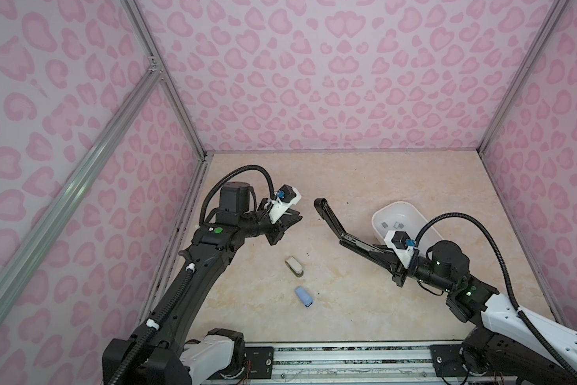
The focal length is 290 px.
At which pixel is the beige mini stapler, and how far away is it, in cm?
(291, 262), 89.6 cm
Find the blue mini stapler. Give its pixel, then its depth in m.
(306, 299), 0.821 m
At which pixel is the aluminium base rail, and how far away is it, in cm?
(317, 364), 75.9 cm
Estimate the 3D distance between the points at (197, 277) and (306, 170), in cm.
72.6
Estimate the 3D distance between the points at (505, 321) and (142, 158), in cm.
101.7
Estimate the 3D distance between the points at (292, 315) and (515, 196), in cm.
88.5
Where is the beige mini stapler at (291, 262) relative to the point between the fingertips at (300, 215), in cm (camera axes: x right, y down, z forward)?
-3.7, 15.8, 12.0
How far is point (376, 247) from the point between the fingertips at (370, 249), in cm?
1.8
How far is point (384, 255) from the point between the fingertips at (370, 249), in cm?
5.3
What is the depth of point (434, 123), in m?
1.168
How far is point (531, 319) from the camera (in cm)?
51.4
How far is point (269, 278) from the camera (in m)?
0.897
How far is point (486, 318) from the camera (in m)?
0.564
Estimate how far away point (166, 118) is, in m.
1.030
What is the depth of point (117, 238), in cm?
80.6
